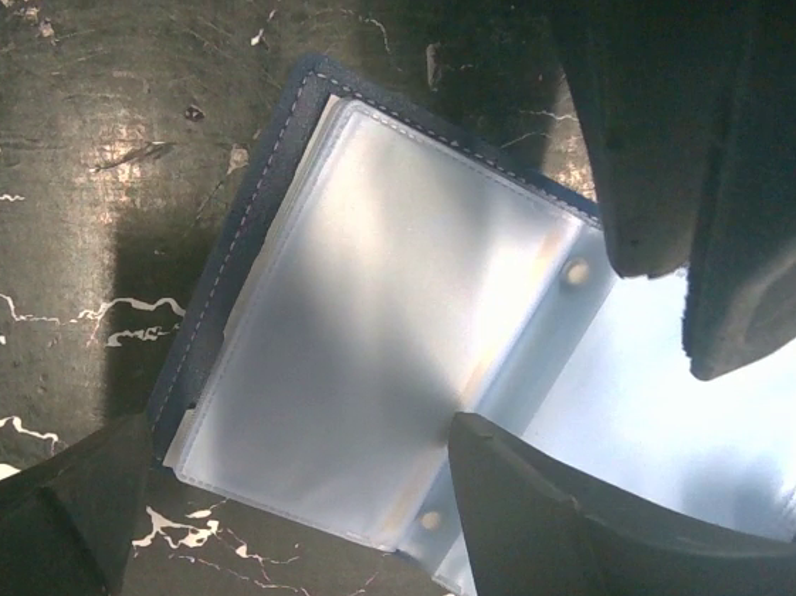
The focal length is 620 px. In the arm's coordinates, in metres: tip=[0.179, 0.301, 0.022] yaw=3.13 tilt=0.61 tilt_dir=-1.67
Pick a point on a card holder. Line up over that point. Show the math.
Card holder: pixel (412, 297)
Where the gripper would land: (273, 417)
Offset right in the image ~ 0.033 m
Offset up in the image ~ 0.030 m
Image right, in the arm's axes = (cos(yaw), sin(yaw)) = (cos(3.13), sin(3.13)) = (-1.000, 0.012)
Image up, in the arm's axes = (-sin(yaw), cos(yaw)) = (-0.012, -1.000)
Move = offset right * image right + offset up * image up = 0.033 * (-1.000, 0.012) + 0.030 * (-0.012, -1.000) = (-0.033, -0.030) m
Goal = tip + move = (0.179, 0.301) + (-0.033, -0.030) = (0.146, 0.271) m
Distance to move = sqrt((-0.033)**2 + (-0.030)**2) = 0.045 m
Lined up already (within 0.02 m)? 0.045 >= 0.02, so no
